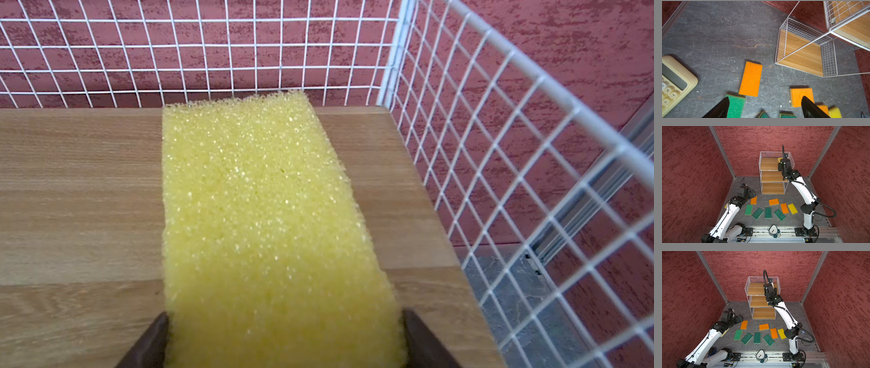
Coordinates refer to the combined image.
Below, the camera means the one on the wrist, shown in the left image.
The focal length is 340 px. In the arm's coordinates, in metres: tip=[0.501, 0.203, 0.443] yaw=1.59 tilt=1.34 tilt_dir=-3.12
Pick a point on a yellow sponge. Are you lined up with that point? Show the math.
Yellow sponge: pixel (253, 212)
Going straight down, the gripper lands at: (277, 334)
Gap right in the picture ≈ -0.007 m
Gap up in the picture ≈ 0.027 m
Picture right, in the arm's axes = (cos(yaw), sin(yaw)) = (cos(1.59), sin(1.59)) = (-0.019, 1.000)
Picture up, in the arm's axes = (-sin(yaw), cos(yaw)) = (-1.000, -0.019)
Move = gap right × picture right + gap up × picture up = -0.007 × (-0.019, 1.000) + 0.027 × (-1.000, -0.019) = (-0.027, -0.008) m
Target = tip + move = (0.501, 0.203) + (-0.027, -0.008) = (0.474, 0.195) m
Length of the move = √((-0.027)² + (-0.008)²) = 0.028 m
Lined up (within 0.02 m)? 0.028 ≥ 0.02, so no
